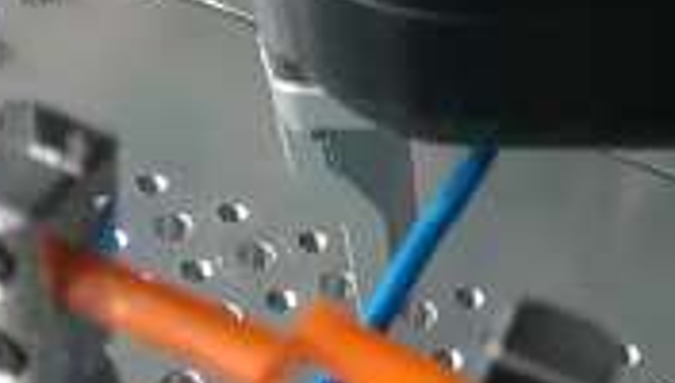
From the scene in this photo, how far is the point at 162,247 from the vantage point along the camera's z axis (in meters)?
0.274

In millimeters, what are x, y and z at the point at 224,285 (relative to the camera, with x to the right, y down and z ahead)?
(-25, 21, 269)

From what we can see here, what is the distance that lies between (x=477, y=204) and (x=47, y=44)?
11.7cm

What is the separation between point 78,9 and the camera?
326mm

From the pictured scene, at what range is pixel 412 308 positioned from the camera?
0.892ft

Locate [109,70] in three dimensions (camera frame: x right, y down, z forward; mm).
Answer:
(-57, -31, 311)

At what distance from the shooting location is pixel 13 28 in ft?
1.041

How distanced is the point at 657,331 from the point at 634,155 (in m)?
0.063

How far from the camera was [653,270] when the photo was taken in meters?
0.292

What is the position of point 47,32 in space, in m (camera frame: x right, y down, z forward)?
(-0.073, -0.041, 0.318)

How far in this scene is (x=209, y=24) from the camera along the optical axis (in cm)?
33.1

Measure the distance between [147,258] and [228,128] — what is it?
0.157 ft

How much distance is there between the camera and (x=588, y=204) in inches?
12.04

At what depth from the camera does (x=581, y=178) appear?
312 millimetres

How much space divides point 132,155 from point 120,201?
15mm

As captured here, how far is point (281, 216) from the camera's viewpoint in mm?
286
